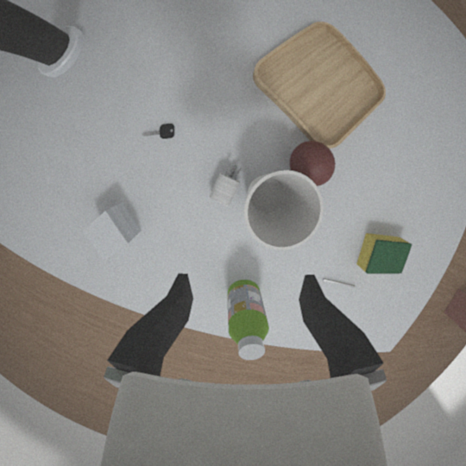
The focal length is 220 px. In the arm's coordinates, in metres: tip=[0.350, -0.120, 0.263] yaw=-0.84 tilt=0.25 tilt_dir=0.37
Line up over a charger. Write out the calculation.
Charger: pixel (225, 186)
Spot straight below the gripper: (234, 207)
Offset right in the picture ≈ -0.011 m
Offset up in the picture ≈ 0.033 m
Picture right, in the arm's axes = (cos(yaw), sin(yaw)) = (cos(-0.84), sin(-0.84)) = (0.667, -0.745)
Picture up, in the arm's axes = (-sin(yaw), cos(yaw)) = (0.745, 0.667)
Move = offset right × picture right + offset up × picture up = -0.011 × (0.667, -0.745) + 0.033 × (0.745, 0.667) = (0.017, 0.030) m
Goal = tip + move = (0.350, -0.120) + (0.017, 0.030) = (0.367, -0.090) m
Length of the move = √(0.017² + 0.030²) = 0.034 m
Lined up before the move (within 0.02 m)? 0.034 ≥ 0.02, so no
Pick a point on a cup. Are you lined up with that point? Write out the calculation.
Cup: pixel (283, 210)
Spot straight below the gripper: (234, 207)
Offset right in the picture ≈ 0.062 m
Offset up in the picture ≈ 0.001 m
Picture right, in the arm's axes = (cos(yaw), sin(yaw)) = (cos(-0.84), sin(-0.84)) = (0.667, -0.745)
Picture up, in the arm's axes = (-sin(yaw), cos(yaw)) = (0.745, 0.667)
Move = offset right × picture right + offset up × picture up = 0.062 × (0.667, -0.745) + 0.001 × (0.745, 0.667) = (0.042, -0.046) m
Goal = tip + move = (0.350, -0.120) + (0.042, -0.046) = (0.392, -0.166) m
Length of the move = √(0.042² + (-0.046)²) = 0.062 m
Lined up (within 0.02 m)? 0.062 ≥ 0.02, so no
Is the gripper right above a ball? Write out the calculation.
Ball: pixel (313, 161)
Spot straight below the gripper: (234, 207)
Offset right in the picture ≈ 0.084 m
Offset up in the picture ≈ 0.064 m
Picture right, in the arm's axes = (cos(yaw), sin(yaw)) = (cos(-0.84), sin(-0.84)) = (0.667, -0.745)
Picture up, in the arm's axes = (-sin(yaw), cos(yaw)) = (0.745, 0.667)
Move = offset right × picture right + offset up × picture up = 0.084 × (0.667, -0.745) + 0.064 × (0.745, 0.667) = (0.104, -0.020) m
Goal = tip + move = (0.350, -0.120) + (0.104, -0.020) = (0.454, -0.140) m
Length of the move = √(0.104² + (-0.020)²) = 0.106 m
Lined up (within 0.02 m)? 0.106 ≥ 0.02, so no
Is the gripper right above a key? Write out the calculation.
Key: pixel (162, 131)
Spot straight below the gripper: (234, 207)
Offset right in the picture ≈ -0.091 m
Offset up in the picture ≈ 0.104 m
Picture right, in the arm's axes = (cos(yaw), sin(yaw)) = (cos(-0.84), sin(-0.84)) = (0.667, -0.745)
Picture up, in the arm's axes = (-sin(yaw), cos(yaw)) = (0.745, 0.667)
Move = offset right × picture right + offset up × picture up = -0.091 × (0.667, -0.745) + 0.104 × (0.745, 0.667) = (0.017, 0.137) m
Goal = tip + move = (0.350, -0.120) + (0.017, 0.137) = (0.367, 0.017) m
Length of the move = √(0.017² + 0.137²) = 0.138 m
Lined up (within 0.02 m)? 0.138 ≥ 0.02, so no
